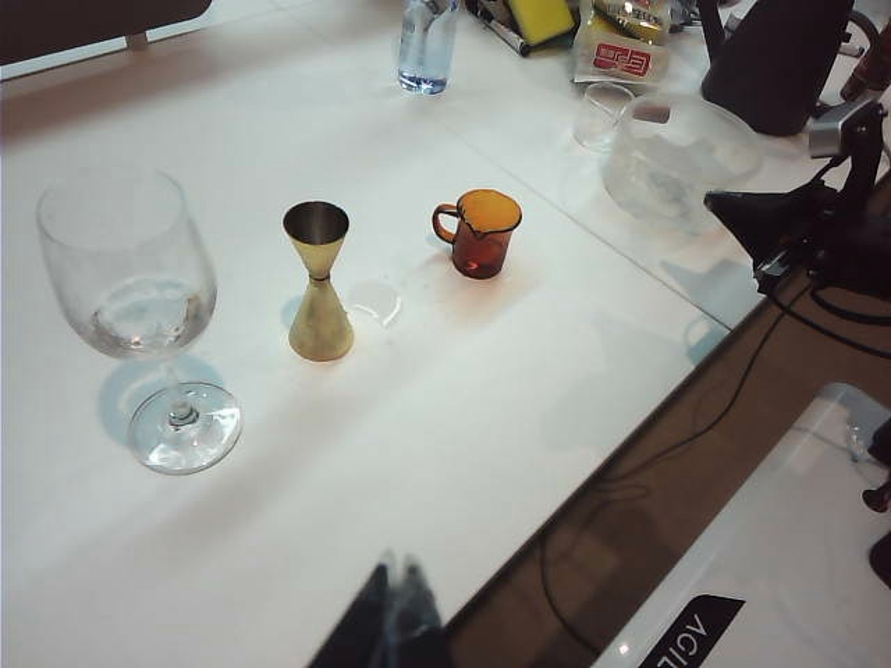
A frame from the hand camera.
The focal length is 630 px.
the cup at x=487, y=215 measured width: 7.0 cm
